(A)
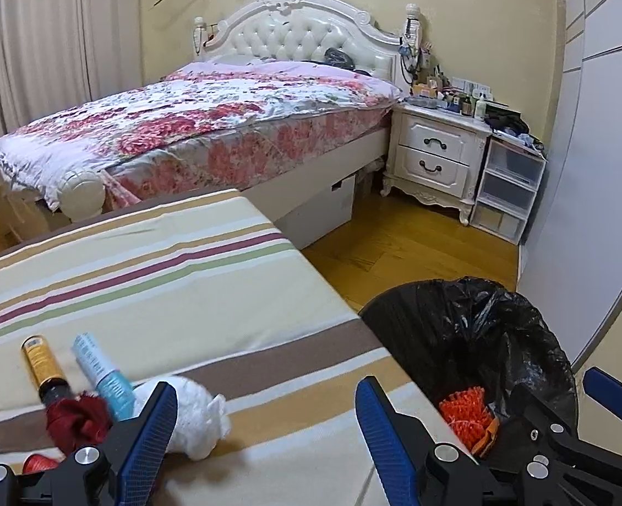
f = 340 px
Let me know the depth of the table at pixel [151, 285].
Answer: 0.252m.
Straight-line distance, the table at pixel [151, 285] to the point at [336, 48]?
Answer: 2.227m.
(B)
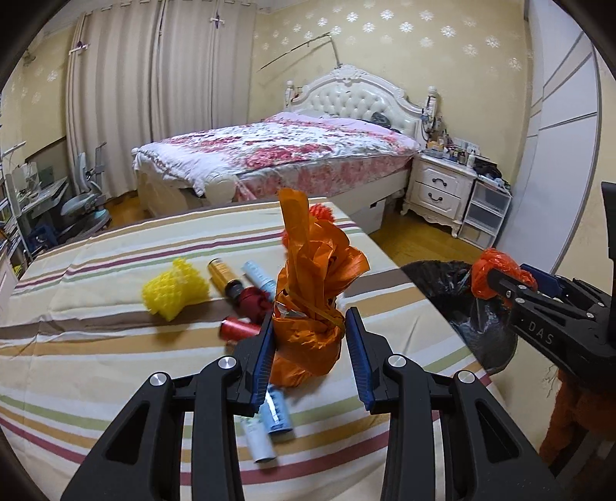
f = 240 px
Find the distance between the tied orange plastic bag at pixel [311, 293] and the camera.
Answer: 0.103m.
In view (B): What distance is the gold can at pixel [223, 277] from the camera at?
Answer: 0.245m.
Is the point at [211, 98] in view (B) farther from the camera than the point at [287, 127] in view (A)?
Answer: Yes.
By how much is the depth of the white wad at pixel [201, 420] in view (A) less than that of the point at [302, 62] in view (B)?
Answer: 2.084m.
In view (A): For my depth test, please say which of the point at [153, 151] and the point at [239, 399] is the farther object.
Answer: The point at [153, 151].
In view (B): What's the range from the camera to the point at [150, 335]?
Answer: 0.195m.
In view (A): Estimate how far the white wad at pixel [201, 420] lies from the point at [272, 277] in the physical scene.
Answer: 0.146m.
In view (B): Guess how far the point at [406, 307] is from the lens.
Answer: 0.246m.
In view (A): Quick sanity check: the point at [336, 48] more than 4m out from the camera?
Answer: No.
